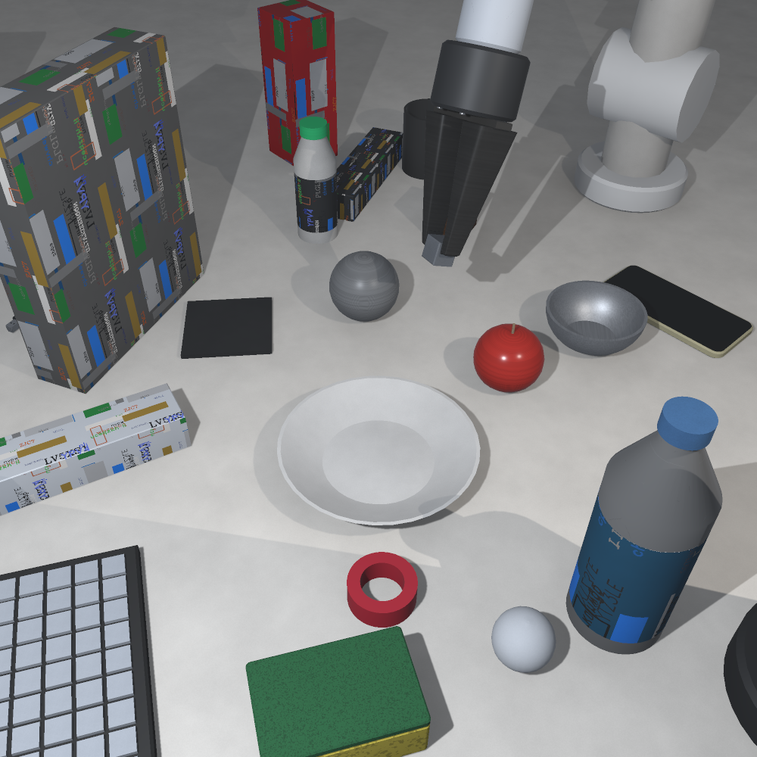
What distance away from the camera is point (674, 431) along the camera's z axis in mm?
438

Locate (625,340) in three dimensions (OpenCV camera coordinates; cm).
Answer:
(23.3, -3.6, 75.0)

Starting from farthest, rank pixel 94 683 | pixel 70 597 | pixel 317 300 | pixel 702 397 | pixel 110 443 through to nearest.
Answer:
pixel 317 300 → pixel 702 397 → pixel 110 443 → pixel 70 597 → pixel 94 683

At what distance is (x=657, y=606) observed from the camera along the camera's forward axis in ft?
1.683

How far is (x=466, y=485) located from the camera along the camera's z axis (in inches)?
24.86

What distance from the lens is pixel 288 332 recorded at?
81.0cm

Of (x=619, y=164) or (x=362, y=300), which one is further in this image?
(x=619, y=164)

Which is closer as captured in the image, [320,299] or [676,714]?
[676,714]

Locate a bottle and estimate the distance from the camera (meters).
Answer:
[646,531], 0.465 meters

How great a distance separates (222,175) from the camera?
105.3 cm

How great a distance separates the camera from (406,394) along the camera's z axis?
71.8 centimetres

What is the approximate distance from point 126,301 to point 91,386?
0.087 metres

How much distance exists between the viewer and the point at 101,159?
0.673 meters

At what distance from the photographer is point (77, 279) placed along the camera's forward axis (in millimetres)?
685

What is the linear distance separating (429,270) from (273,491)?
352 millimetres

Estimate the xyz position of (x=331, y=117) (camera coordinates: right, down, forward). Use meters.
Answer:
(-0.063, -0.346, 1.055)

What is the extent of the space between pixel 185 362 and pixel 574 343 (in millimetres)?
375

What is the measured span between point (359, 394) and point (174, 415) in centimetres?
16.3
